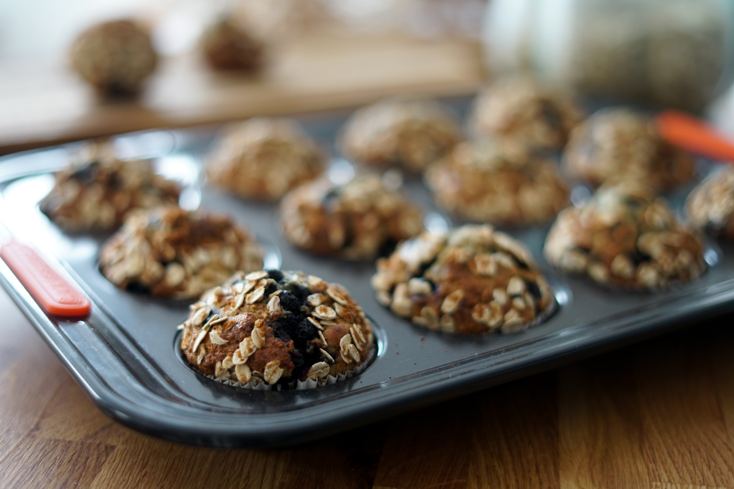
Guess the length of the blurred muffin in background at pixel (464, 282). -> Taking its longest dimension, the blurred muffin in background at pixel (464, 282) measures about 7.3 centimetres.
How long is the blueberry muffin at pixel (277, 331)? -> Judging from the image, the blueberry muffin at pixel (277, 331) is about 6.8 centimetres long.
